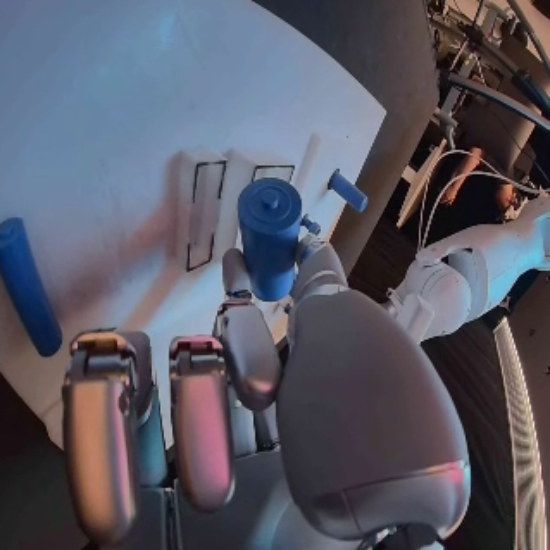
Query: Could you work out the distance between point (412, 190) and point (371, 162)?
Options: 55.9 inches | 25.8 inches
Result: 55.9 inches
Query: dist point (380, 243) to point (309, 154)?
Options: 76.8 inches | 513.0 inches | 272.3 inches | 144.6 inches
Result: 76.8 inches
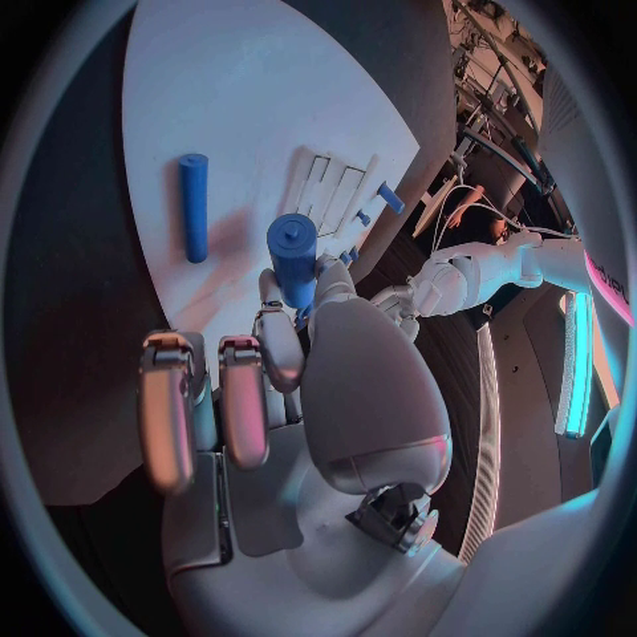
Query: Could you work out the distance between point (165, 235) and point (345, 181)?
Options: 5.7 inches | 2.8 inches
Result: 5.7 inches
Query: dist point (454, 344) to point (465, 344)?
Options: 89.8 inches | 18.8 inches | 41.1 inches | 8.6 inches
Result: 18.8 inches
